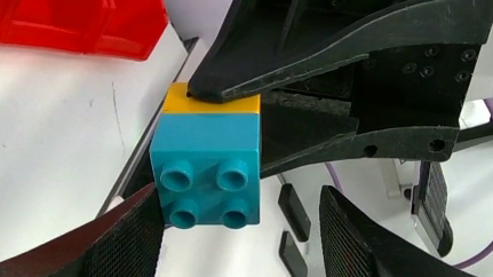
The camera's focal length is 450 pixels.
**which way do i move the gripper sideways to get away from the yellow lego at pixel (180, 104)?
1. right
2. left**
1. right

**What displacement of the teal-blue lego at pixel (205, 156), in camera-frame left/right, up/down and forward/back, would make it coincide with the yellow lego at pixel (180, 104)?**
left by 1.0 centimetres, up by 1.5 centimetres, forward by 1.6 centimetres

